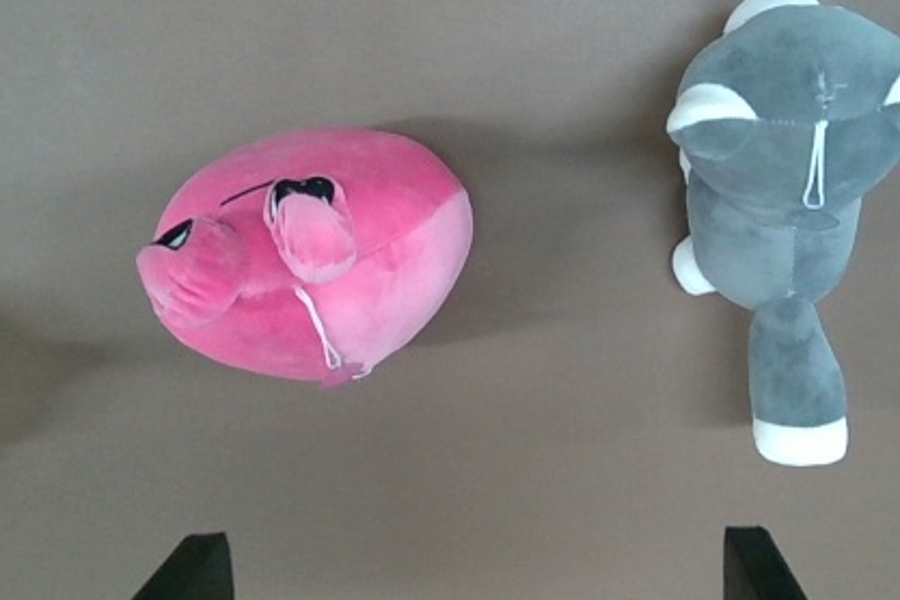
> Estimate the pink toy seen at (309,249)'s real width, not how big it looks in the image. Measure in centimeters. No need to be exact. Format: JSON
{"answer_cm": 17}
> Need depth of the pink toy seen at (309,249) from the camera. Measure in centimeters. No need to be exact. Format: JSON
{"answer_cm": 37}
